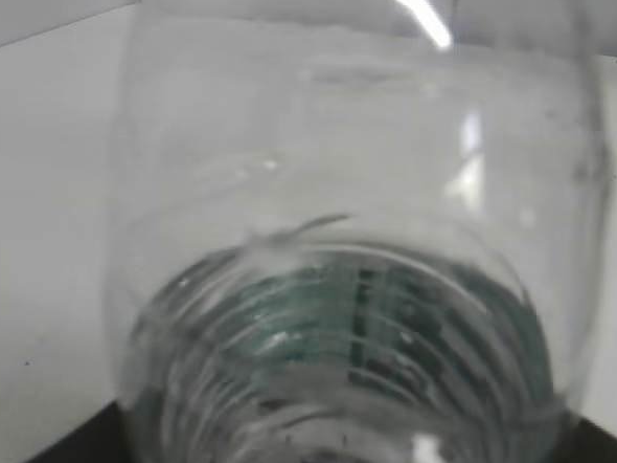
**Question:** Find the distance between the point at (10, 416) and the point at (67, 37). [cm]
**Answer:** 41.1

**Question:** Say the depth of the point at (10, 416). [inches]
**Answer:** 6.3

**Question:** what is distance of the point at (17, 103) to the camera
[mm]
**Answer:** 348

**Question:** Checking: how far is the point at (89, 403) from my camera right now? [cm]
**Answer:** 16.4

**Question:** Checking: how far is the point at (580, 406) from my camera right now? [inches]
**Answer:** 6.7

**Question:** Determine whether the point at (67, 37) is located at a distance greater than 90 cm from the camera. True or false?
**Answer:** False.

